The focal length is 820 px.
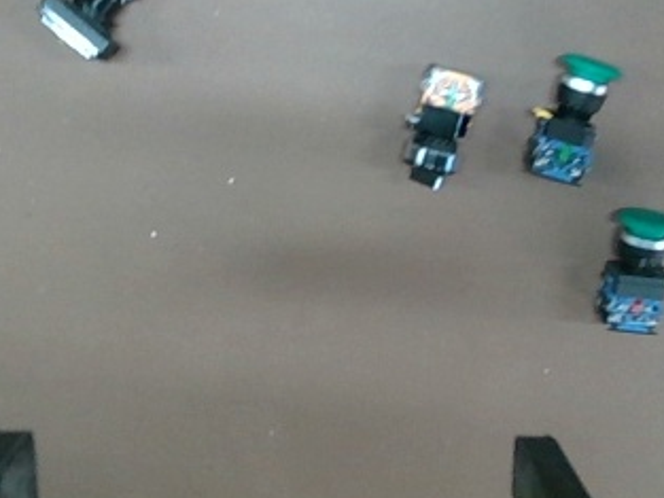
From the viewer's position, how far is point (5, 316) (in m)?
0.595

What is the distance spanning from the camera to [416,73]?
1.740 feet

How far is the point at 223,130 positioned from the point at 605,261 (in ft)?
0.897

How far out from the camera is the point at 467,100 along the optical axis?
508 mm

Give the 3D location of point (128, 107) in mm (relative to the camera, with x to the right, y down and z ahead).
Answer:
(-137, -96, 544)

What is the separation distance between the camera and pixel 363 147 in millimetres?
547

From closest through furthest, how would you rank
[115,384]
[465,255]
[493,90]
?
[493,90] → [465,255] → [115,384]

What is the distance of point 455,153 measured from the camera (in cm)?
52.4

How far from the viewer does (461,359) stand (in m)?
0.592

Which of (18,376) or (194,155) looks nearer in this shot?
(194,155)

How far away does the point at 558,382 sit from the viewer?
59.4 cm

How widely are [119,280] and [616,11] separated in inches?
14.97

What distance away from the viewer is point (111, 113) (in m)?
0.546

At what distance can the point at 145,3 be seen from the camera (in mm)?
522

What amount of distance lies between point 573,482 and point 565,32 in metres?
0.438

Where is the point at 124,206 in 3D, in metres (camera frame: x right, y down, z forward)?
(-0.144, -0.030, 0.566)

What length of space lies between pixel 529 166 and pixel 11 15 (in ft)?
1.177

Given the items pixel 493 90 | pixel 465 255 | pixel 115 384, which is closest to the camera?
pixel 493 90

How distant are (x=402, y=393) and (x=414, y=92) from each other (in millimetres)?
216

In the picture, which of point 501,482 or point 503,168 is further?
point 501,482

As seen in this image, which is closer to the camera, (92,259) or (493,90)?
(493,90)

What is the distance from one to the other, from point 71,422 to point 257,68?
0.984ft

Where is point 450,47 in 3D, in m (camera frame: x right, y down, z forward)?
(0.077, -0.131, 0.524)
